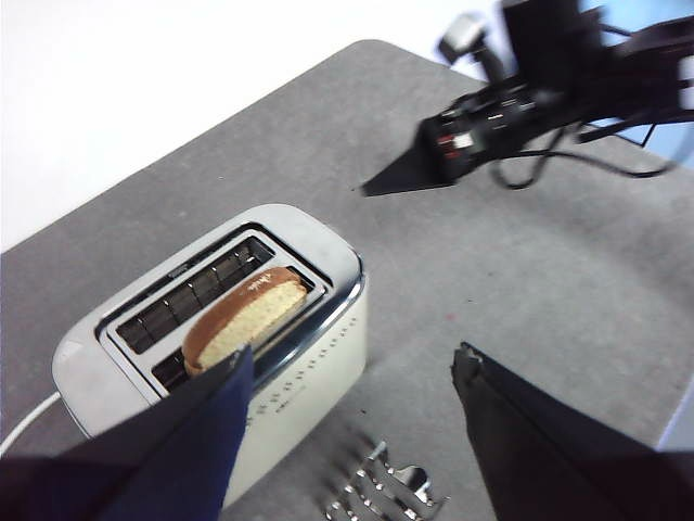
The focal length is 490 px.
Is the bread beyond where the jaws end up after a 50 cm advance along their pointing direction? (Y/N)
N

Forward distance along the approach axis, fingertips to the toaster (centimeters)? Just the number.
21.6

Relative to my fingertips, how far to the side is the toaster (centimeters)? Just the number. Count left as positive.
18.2

Identify whether the bread is left or right of the gripper in the image.
left

